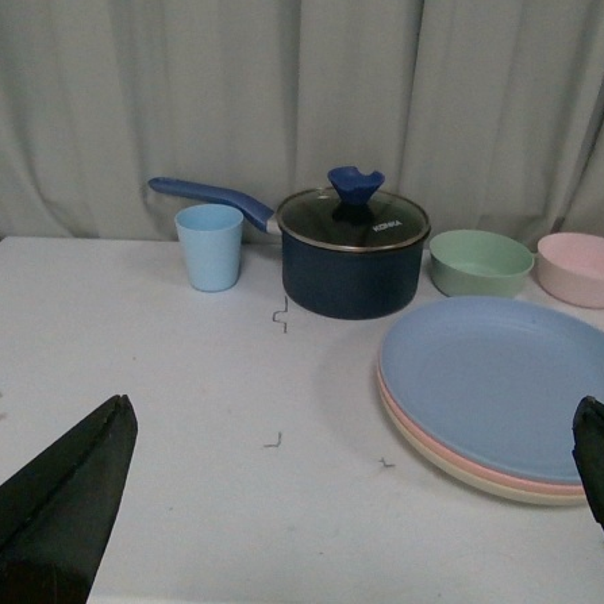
What is the forward (approach-axis) distance from the jaw tips to the blue plate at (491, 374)? -> Approximately 306 mm.
Lateral offset, tool tip to the blue plate? -> That's 171 mm to the right.
